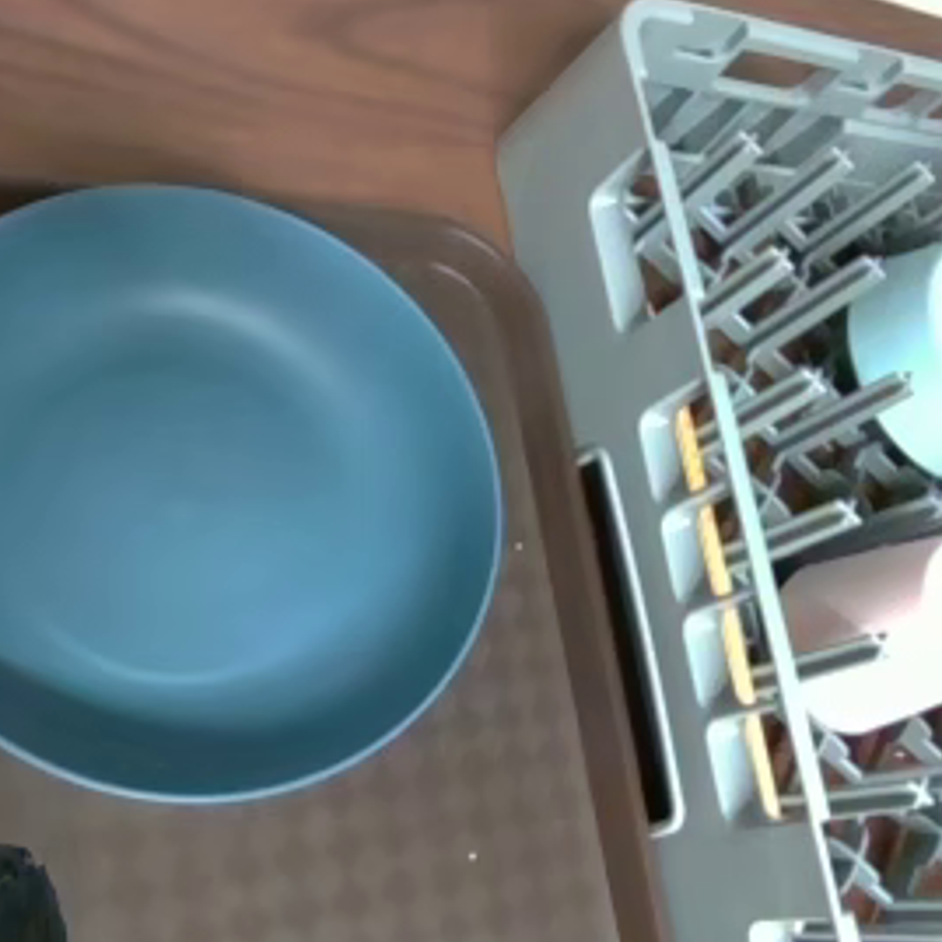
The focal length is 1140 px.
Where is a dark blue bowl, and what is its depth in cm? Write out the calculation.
Pixel: (173, 495)
Edge pixels: (169, 190), (169, 800)
Apparent size = 800 − 190 = 610 px
True size ≈ 19.8 cm
Distance from the camera = focal length × true size ÷ apparent size = 1140 × 19.8 ÷ 610 = 37.0 cm
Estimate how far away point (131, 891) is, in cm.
35.5
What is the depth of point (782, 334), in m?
0.53
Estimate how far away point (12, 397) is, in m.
0.37
